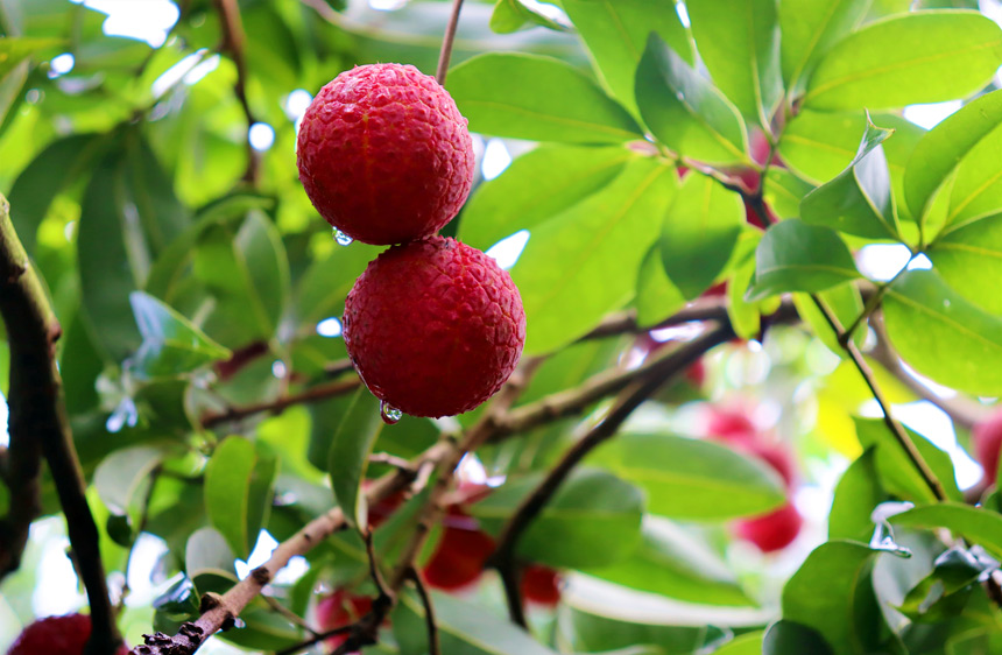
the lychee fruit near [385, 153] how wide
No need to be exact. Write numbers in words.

thirty-three millimetres

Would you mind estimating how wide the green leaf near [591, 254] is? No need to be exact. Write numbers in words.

twenty-nine millimetres

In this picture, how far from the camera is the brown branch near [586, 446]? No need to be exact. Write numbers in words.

three hundred seventy-six millimetres

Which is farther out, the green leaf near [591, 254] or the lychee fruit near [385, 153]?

the green leaf

